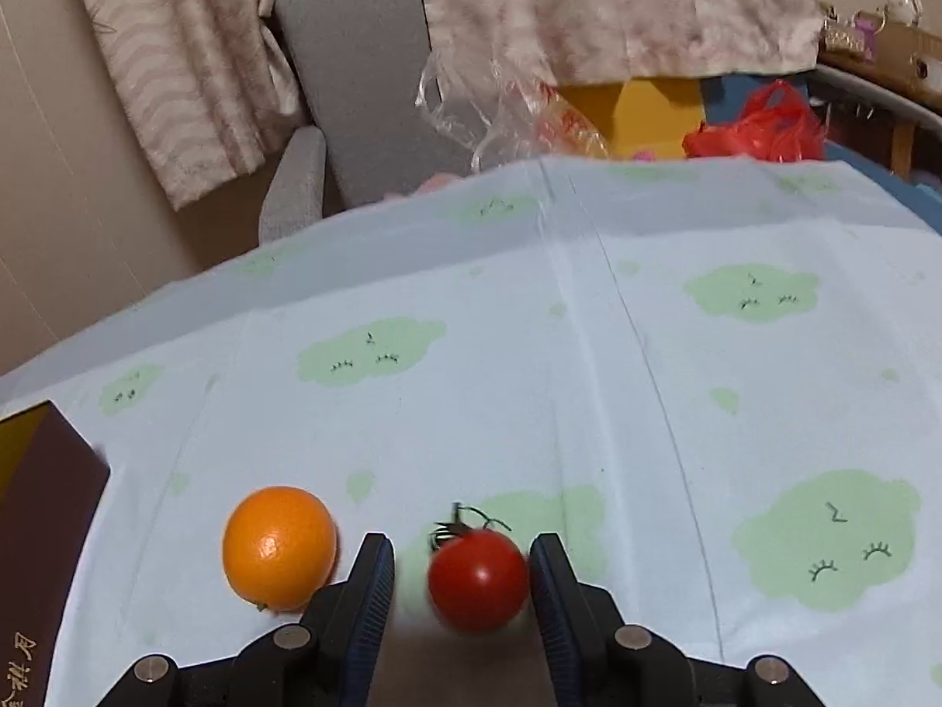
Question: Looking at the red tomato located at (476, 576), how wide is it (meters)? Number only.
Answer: 0.025

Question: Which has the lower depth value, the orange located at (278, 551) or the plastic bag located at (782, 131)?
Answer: orange

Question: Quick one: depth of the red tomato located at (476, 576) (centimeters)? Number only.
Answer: 10.9

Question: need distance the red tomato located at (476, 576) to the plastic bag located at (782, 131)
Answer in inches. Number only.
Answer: 28.8

